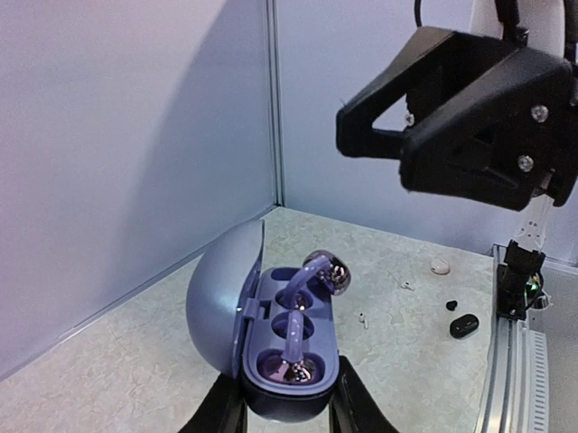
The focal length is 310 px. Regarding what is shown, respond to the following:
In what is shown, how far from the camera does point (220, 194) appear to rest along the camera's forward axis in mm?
872

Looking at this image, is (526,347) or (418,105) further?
(526,347)

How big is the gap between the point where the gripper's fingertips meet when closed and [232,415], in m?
0.027

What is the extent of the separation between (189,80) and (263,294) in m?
0.719

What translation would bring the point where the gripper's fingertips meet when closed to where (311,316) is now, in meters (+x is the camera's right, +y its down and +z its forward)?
(0.008, -0.019, 0.002)

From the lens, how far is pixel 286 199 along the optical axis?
3.651ft

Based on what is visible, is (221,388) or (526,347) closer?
(221,388)

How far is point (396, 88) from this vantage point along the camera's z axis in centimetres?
10.4

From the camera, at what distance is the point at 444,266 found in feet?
2.137

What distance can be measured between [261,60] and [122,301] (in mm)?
793

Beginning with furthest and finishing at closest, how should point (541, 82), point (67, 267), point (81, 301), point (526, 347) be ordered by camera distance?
1. point (81, 301)
2. point (67, 267)
3. point (526, 347)
4. point (541, 82)

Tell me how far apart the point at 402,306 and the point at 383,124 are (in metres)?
0.491

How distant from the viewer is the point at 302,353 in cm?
8.0

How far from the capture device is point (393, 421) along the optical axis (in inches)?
13.74

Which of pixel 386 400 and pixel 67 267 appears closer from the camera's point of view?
pixel 386 400

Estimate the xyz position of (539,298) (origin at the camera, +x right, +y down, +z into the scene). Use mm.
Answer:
(580, 197, 520)

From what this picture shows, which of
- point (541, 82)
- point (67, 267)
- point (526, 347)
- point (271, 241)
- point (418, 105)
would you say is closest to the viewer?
point (541, 82)

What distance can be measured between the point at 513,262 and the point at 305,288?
0.628 metres

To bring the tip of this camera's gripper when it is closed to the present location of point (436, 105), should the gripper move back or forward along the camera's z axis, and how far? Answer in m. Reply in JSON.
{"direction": "forward", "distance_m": 0.027}

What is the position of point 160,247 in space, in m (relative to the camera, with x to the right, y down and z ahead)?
(-0.313, 0.088, 0.718)

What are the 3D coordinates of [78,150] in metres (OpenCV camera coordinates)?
(-0.404, -0.120, 0.494)

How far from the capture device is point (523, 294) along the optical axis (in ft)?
1.712

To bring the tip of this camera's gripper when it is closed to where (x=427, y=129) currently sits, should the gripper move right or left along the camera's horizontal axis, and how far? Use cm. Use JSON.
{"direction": "right", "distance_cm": 3.7}

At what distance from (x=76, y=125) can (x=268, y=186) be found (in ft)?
2.235

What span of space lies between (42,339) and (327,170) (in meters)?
0.909

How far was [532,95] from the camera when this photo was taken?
0.229 feet

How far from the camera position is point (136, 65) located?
555 millimetres
